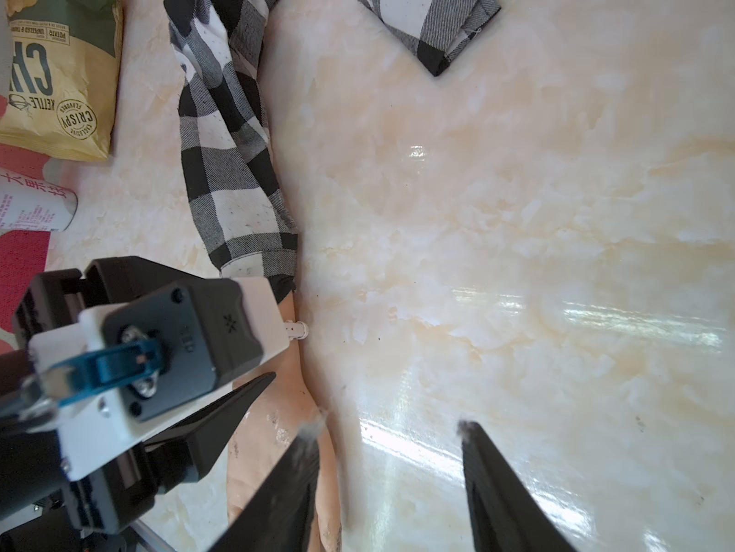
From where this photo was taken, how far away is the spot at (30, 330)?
0.121 m
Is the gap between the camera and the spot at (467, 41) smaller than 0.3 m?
yes
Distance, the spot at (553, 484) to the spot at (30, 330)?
0.254 m
